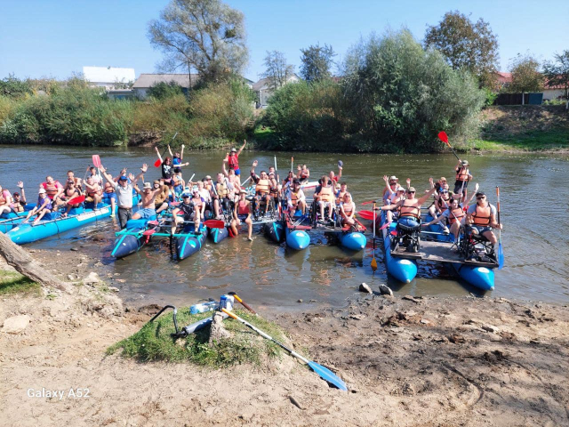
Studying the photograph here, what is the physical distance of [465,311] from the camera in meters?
7.05

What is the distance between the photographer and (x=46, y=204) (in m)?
11.9

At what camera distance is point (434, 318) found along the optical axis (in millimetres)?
6762

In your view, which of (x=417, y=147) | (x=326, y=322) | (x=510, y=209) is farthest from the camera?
(x=417, y=147)

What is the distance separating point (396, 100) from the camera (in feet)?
99.5

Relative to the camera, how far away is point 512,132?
1318 inches

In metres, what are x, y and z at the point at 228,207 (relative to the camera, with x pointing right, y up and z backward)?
(-1.49, 0.15, -11.57)

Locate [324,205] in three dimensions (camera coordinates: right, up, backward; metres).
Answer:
(0.99, 0.19, -10.82)

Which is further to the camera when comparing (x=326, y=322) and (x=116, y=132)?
(x=116, y=132)

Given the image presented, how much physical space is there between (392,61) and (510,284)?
24170 mm

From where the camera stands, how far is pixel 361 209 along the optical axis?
1512 centimetres

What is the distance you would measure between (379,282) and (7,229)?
9.45 meters

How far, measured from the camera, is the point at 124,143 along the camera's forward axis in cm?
3981

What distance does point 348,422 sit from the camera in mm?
3885

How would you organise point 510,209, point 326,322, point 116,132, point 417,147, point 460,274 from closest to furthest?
point 326,322 < point 460,274 < point 510,209 < point 417,147 < point 116,132

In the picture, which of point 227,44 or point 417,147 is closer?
point 417,147

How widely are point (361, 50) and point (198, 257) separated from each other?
2511 centimetres

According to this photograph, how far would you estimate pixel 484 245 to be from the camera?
324 inches

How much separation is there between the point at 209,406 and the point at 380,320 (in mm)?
3531

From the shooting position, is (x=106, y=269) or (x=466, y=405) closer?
(x=466, y=405)

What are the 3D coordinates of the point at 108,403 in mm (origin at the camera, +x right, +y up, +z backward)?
(-1644, -1777, -4043)

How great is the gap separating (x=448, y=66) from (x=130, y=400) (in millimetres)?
30363

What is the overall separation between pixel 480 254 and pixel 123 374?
6.56 meters
